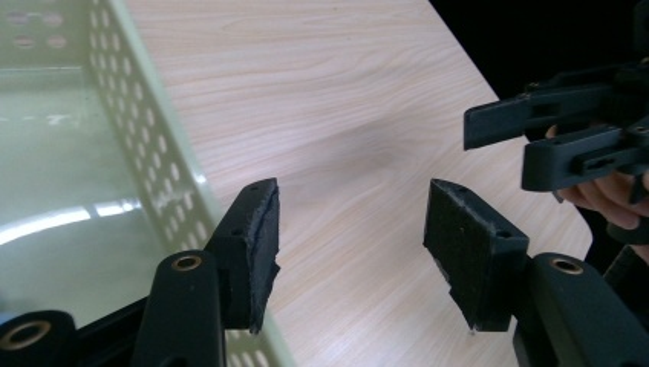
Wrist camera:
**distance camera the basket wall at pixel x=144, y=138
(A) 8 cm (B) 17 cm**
(B) 17 cm

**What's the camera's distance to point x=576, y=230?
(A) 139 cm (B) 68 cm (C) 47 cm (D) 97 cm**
(C) 47 cm

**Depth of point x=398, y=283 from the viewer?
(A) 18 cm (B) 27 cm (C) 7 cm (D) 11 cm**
(B) 27 cm

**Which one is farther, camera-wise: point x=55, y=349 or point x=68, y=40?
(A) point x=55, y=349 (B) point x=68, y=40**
(B) point x=68, y=40

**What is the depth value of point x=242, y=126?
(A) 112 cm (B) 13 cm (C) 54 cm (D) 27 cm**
(D) 27 cm

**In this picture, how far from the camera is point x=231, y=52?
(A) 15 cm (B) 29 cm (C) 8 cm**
(B) 29 cm

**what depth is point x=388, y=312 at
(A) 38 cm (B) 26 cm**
(B) 26 cm

